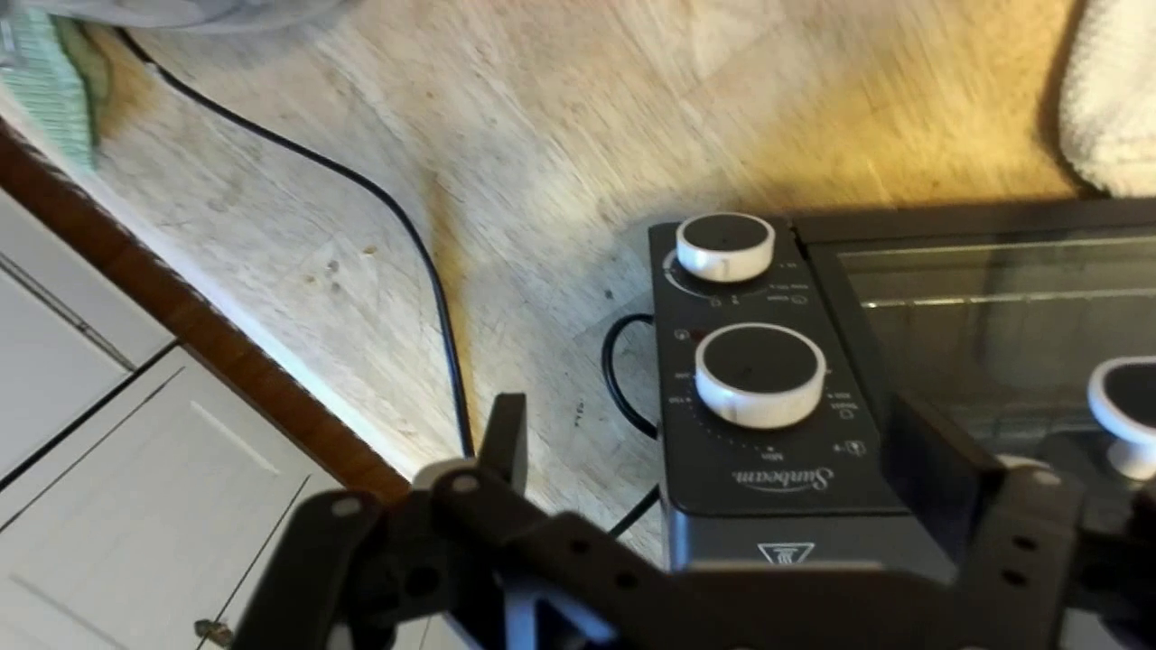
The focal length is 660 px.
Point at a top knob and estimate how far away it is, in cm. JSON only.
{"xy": [728, 237], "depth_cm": 28.8}
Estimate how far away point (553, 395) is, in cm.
42.9
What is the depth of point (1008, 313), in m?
0.270
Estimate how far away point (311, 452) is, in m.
1.619
